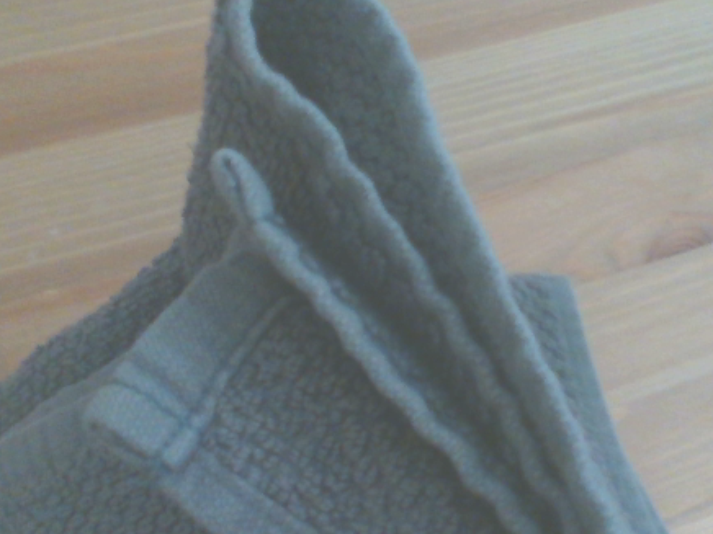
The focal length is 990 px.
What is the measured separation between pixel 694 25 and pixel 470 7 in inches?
3.77

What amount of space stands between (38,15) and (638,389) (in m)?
0.253

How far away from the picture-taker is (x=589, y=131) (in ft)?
1.257

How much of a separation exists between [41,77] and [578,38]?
0.205 meters

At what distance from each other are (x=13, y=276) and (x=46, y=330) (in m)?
0.021

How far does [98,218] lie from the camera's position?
13.49 inches

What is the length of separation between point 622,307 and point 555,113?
8.2 centimetres

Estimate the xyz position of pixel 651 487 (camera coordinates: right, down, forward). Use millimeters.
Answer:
(102, 76, 336)

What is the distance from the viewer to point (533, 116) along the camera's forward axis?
382 mm

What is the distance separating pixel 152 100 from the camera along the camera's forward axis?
1.184ft

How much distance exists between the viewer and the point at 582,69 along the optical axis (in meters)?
0.392

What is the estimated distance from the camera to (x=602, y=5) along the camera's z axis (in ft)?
1.328

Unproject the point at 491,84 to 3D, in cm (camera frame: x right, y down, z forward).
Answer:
(5.3, -7.1, 38.4)

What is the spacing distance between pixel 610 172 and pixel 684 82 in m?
0.055

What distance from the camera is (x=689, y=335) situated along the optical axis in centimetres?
35.9

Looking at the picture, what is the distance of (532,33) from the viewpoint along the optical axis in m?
0.395

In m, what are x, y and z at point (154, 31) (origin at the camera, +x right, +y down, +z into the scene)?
(-0.074, -0.086, 0.370)

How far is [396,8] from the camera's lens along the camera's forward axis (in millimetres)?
390
